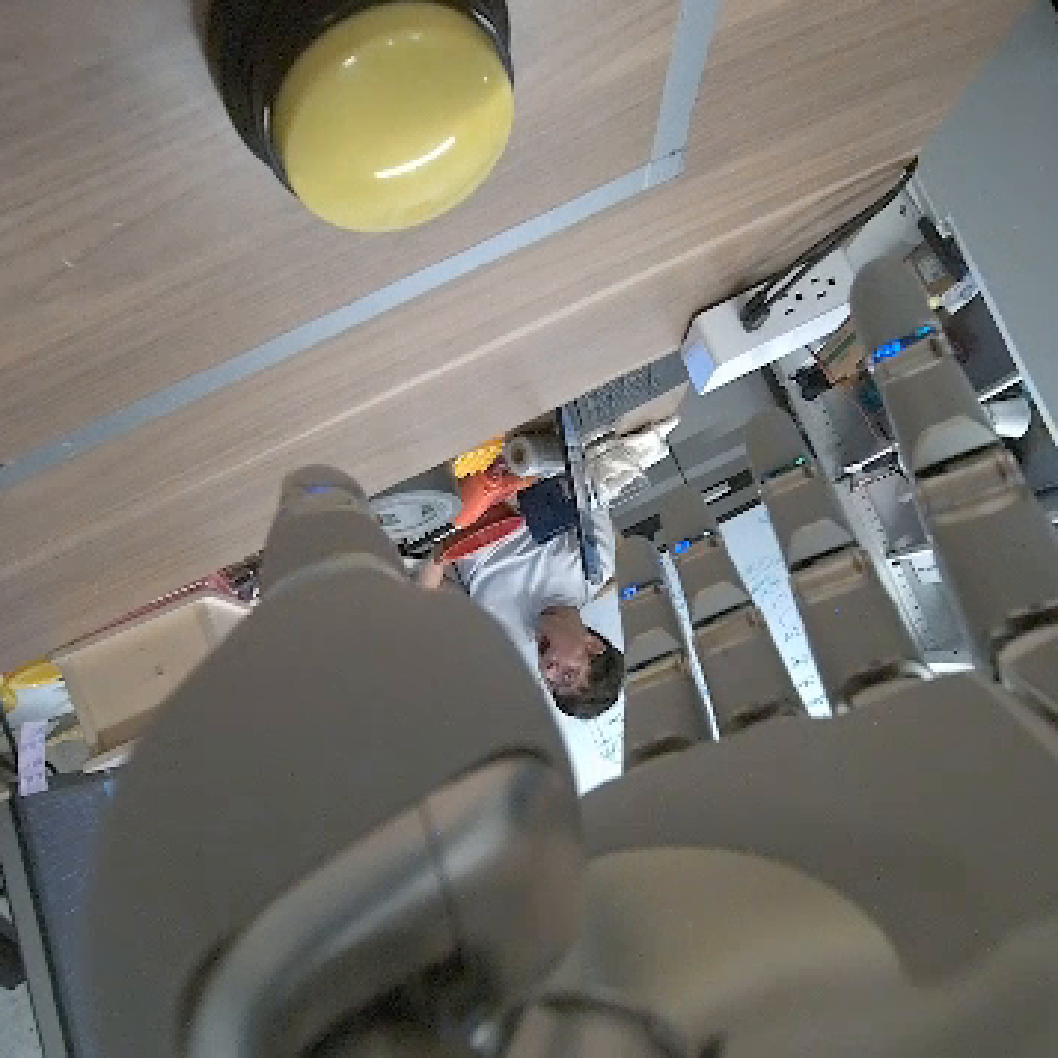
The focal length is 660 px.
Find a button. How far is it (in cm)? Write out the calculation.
Pixel: (364, 99)
Opposite edges: (227, 111), (512, 111)
Apparent span = 512 - 227 = 285 px
True span: about 8.0 cm
Depth = focal length * true span / apparent span = 660 * 8.0 / 285 = 18.5 cm
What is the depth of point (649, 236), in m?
0.388
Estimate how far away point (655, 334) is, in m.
0.543
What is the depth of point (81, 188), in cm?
19.8
